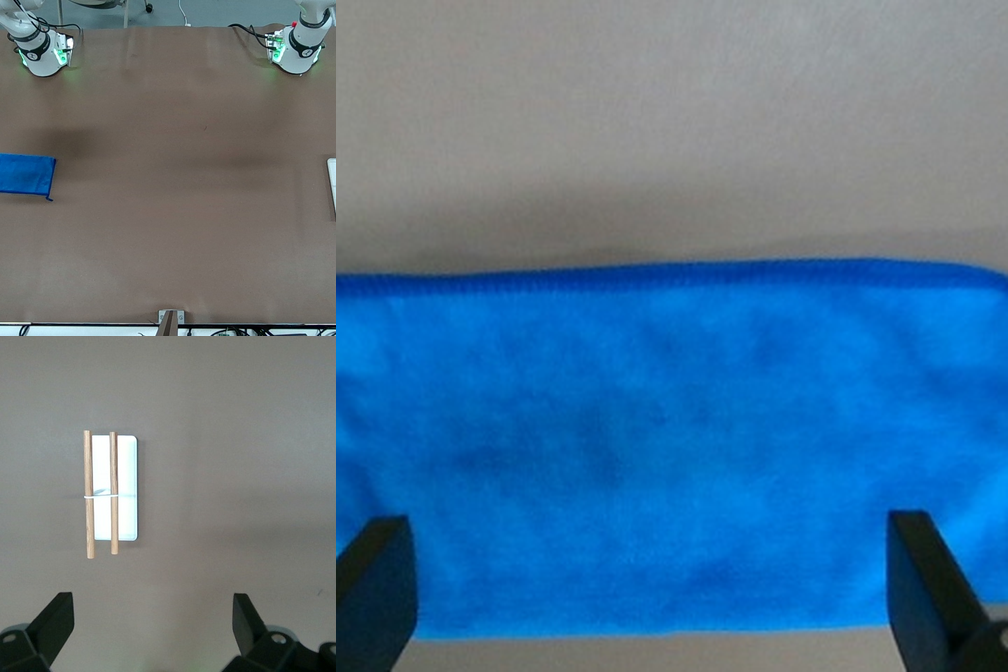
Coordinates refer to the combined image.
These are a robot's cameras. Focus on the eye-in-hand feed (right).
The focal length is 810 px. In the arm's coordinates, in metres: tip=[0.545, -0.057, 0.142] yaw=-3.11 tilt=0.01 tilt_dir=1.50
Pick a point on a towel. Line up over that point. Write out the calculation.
Towel: pixel (656, 443)
Spot straight below the gripper: (671, 348)
Offset right in the picture ≈ -0.006 m
Offset up in the picture ≈ -0.037 m
Picture right, in the arm's axes = (cos(yaw), sin(yaw)) = (cos(-3.11), sin(-3.11)) = (-1.000, -0.032)
Picture up, in the arm's axes = (-sin(yaw), cos(yaw)) = (0.032, -1.000)
Move = offset right × picture right + offset up × picture up = -0.006 × (-1.000, -0.032) + (-0.037) × (0.032, -1.000) = (0.005, 0.037) m
Target = tip + move = (0.545, -0.057) + (0.005, 0.037) = (0.550, -0.020) m
Distance to move = √(0.005² + 0.037²) = 0.037 m
Lined up before moving (within 0.02 m)? 0.037 ≥ 0.02, so no
